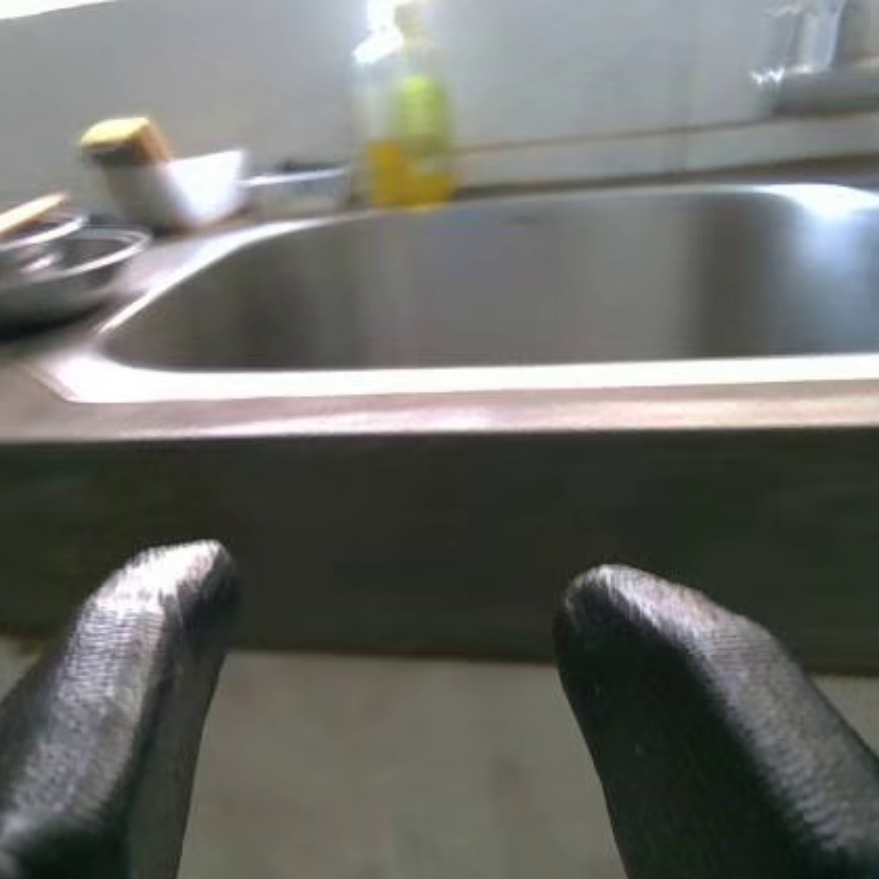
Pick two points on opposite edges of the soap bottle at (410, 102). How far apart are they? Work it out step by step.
Actual size ≈ 7.4 cm
Endpoints: (359, 105), (447, 100)
Size in the image = √((447 - 359)² + (105 - 100)²) = 88 px
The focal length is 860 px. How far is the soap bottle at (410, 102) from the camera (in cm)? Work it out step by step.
Distance from the camera = focal length × actual size / size in the image = 860 × 7.4 / 88 = 72.3 cm
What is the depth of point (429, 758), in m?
0.338
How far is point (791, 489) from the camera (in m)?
0.234
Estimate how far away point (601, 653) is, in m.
0.094
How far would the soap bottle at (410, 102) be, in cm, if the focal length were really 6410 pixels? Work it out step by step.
Distance from the camera = focal length × actual size / size in the image = 6410 × 7.4 / 88 = 539.0 cm
